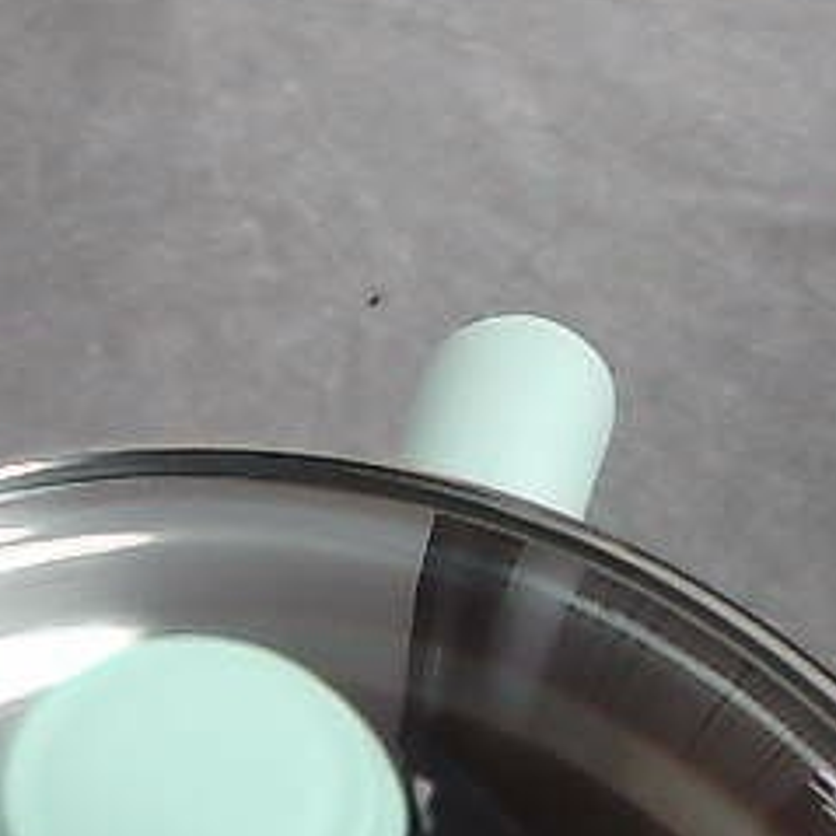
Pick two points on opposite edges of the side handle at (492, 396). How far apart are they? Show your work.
True size ~ 3.1 cm
Opposite edges: (425, 376), (609, 433)
Size in pixels = sqrt((609 - 425)**2 + (433 - 376)**2) = 193 px
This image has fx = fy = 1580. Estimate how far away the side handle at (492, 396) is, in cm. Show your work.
Depth = focal length * true size / size in pixels = 1580 * 3.1 / 193 = 25.4 cm
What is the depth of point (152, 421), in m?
0.425
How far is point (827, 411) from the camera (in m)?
0.438
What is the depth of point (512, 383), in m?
0.253
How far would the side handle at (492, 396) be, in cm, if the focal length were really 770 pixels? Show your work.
Depth = focal length * true size / size in pixels = 770 * 3.1 / 193 = 12.4 cm
